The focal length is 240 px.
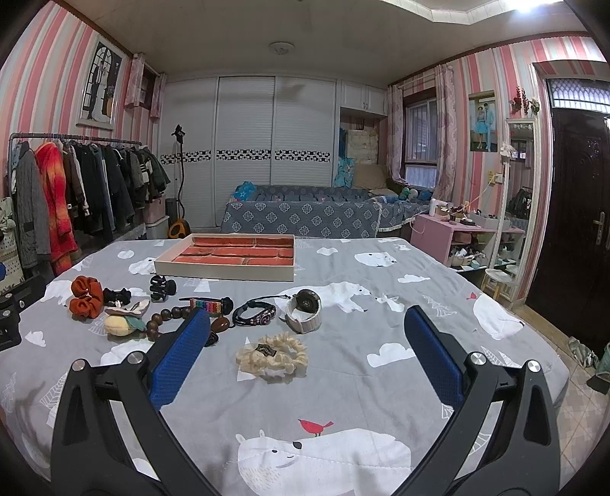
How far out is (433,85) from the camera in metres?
2.277

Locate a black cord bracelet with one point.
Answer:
[254, 313]

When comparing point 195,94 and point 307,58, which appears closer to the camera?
point 307,58

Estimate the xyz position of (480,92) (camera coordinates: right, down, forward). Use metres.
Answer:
(1.917, -1.625, 1.609)

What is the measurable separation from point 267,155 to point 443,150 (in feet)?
8.430

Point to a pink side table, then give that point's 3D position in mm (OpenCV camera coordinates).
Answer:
[458, 237], at (1329, -47, 1728)

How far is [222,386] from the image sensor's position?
217mm

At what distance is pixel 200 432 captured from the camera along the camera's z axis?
0.500ft

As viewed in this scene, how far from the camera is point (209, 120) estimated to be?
3176 millimetres

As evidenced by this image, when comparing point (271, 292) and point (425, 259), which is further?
point (425, 259)

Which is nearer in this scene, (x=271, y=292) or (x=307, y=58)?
(x=271, y=292)

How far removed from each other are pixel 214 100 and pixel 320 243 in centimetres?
359.5

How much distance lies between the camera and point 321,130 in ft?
11.636

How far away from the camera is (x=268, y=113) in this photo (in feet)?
10.885

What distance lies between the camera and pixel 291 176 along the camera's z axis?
12.163ft

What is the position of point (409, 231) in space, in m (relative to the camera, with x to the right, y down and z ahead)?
(0.989, -0.102, 2.072)

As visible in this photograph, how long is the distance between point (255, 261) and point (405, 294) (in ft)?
1.181

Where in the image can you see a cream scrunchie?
(273, 353)

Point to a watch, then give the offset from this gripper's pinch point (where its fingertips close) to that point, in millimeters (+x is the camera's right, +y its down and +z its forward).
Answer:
(303, 309), offset (-2, 76, 258)

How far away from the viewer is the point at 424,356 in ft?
0.266

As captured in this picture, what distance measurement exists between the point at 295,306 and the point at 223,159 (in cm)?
358.5
